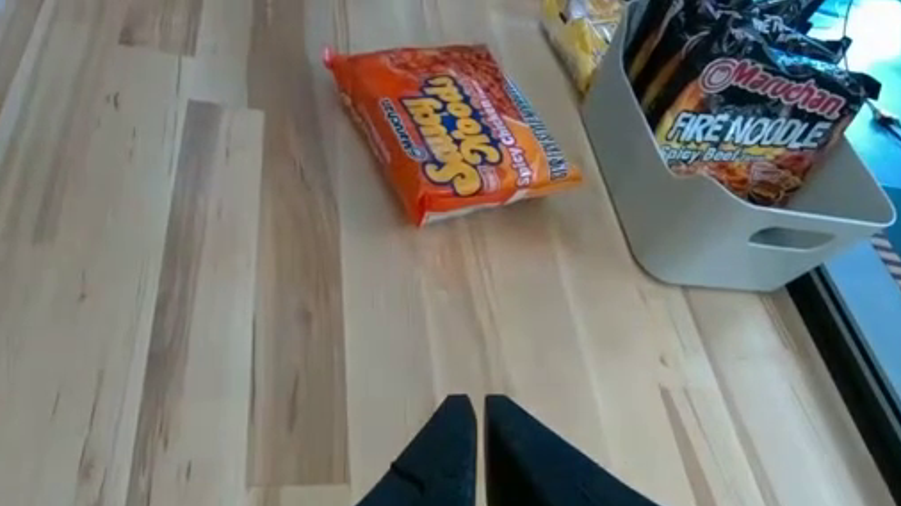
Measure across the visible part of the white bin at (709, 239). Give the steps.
Actual span ~ 18.1 cm
Edge pixels: (588, 132), (840, 251)
Apparent span = sqrt((840 - 588)**2 + (251 - 132)**2) = 279 px
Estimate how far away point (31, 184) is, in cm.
28.1
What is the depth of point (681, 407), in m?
0.327
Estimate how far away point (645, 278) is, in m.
0.373
